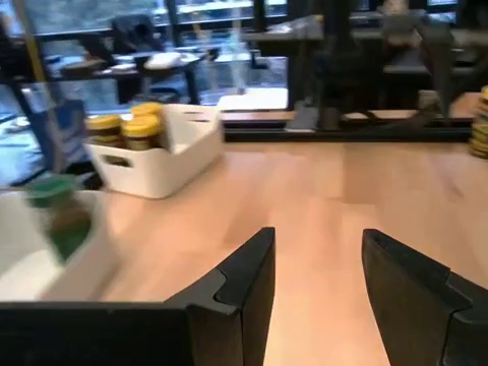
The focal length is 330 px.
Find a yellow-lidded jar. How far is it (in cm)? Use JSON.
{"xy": [142, 130], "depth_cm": 43.9}
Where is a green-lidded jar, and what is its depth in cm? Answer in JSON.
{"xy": [64, 212], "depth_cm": 29.7}
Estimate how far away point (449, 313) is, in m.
0.058
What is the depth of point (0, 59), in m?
1.833
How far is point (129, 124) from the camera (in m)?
0.447
